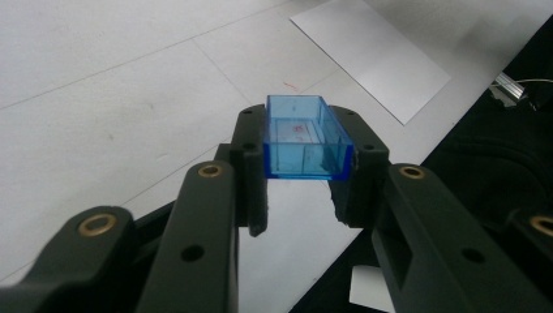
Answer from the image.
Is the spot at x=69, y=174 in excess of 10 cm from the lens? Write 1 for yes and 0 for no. 1
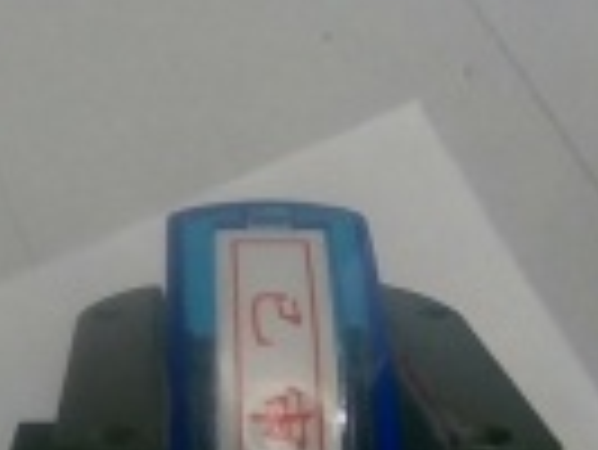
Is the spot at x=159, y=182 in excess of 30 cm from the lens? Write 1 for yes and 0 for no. 0
